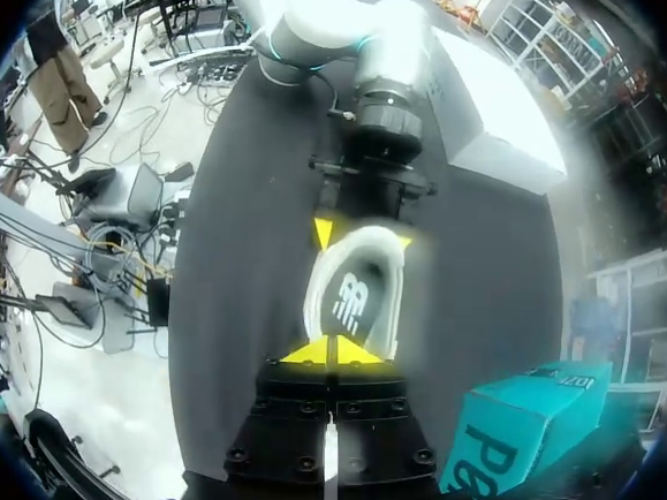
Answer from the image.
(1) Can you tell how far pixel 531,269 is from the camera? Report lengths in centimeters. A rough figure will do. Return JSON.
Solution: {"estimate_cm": 34}
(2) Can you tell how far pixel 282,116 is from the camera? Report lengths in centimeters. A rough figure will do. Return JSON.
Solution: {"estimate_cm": 33}
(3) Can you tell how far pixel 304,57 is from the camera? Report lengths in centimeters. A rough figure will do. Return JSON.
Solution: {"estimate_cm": 25}
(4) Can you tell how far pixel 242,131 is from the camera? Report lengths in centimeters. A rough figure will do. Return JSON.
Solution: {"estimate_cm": 31}
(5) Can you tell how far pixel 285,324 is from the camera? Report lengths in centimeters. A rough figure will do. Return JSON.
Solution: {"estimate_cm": 26}
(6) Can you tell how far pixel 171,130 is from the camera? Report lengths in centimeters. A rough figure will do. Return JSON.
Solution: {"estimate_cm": 110}
